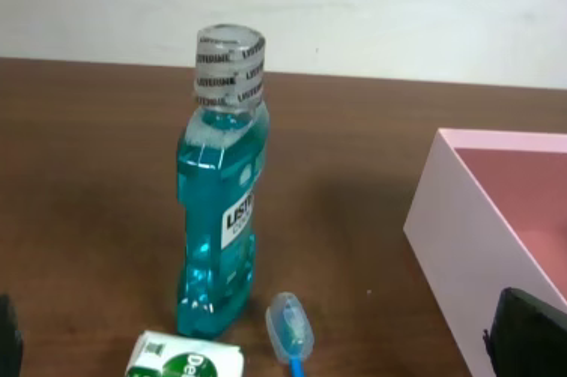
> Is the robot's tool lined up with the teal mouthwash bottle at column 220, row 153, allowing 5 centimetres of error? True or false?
True.
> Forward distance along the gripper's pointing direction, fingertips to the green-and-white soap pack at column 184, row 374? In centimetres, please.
8.8
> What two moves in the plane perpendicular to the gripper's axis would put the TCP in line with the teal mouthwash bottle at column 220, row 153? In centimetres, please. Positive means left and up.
[1.8, -2.8]
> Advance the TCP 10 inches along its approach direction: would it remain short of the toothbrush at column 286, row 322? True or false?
False.
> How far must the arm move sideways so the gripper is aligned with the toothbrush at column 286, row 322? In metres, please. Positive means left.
-0.015
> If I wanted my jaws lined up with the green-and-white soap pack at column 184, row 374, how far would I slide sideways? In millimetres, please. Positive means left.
35
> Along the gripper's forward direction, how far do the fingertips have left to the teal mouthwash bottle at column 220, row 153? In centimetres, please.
12.5
